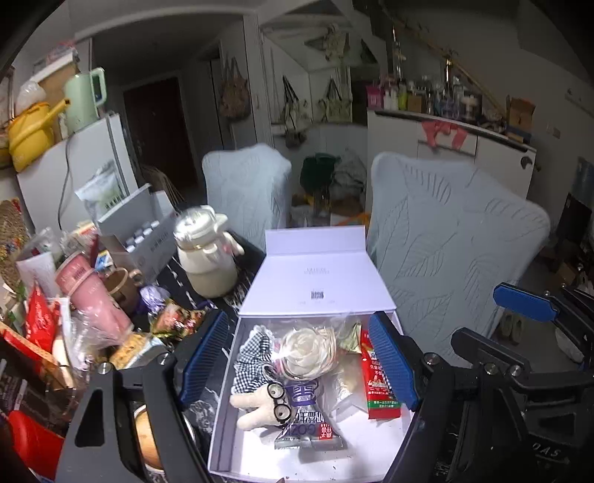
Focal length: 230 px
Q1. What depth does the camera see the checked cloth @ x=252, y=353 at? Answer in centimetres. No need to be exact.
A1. Measured from the camera, the checked cloth @ x=252, y=353 is 26cm away.

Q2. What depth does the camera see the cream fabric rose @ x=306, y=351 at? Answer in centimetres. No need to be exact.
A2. Measured from the camera, the cream fabric rose @ x=306, y=351 is 24cm away.

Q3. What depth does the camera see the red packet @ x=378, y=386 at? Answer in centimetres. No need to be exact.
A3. Measured from the camera, the red packet @ x=378, y=386 is 23cm away.

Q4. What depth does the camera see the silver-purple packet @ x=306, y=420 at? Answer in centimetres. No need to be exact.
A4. Measured from the camera, the silver-purple packet @ x=306, y=420 is 18cm away.

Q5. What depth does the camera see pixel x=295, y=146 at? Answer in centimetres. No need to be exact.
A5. Measured from the camera, pixel x=295, y=146 is 193cm away.

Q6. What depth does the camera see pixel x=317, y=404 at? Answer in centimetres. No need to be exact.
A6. Measured from the camera, pixel x=317, y=404 is 22cm away.

